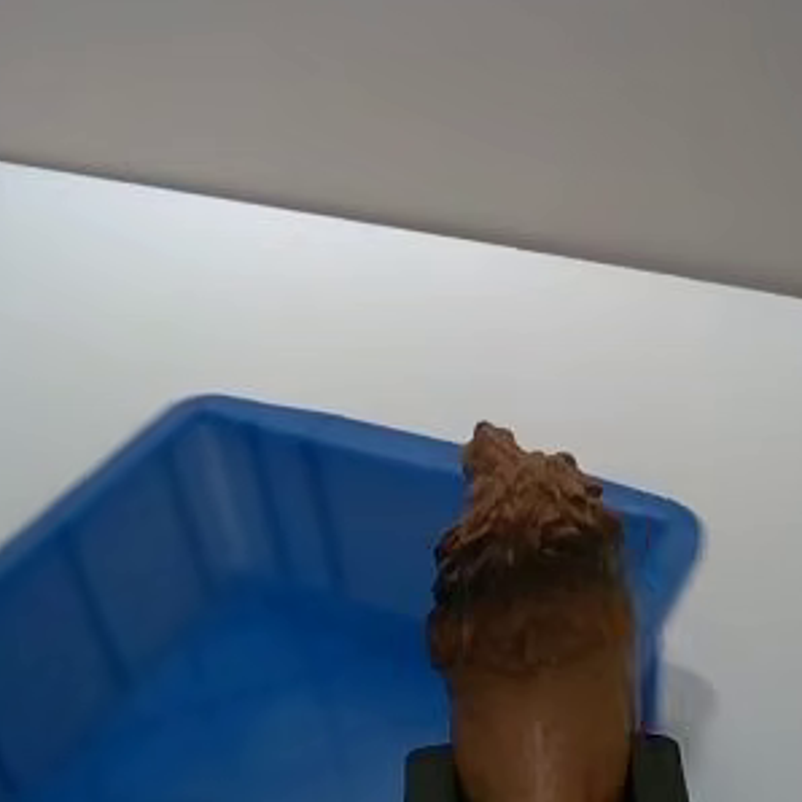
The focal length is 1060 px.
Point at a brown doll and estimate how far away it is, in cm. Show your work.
Pixel: (531, 628)
Endpoints: (453, 709), (633, 709)
Size in the image = 633 - 453 = 180 px
Real size ~ 2.8 cm
Distance from the camera = focal length * real size / size in the image = 1060 * 2.8 / 180 = 16.5 cm
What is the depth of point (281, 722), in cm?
32.6
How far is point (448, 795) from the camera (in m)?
0.16
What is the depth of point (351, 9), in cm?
52.9
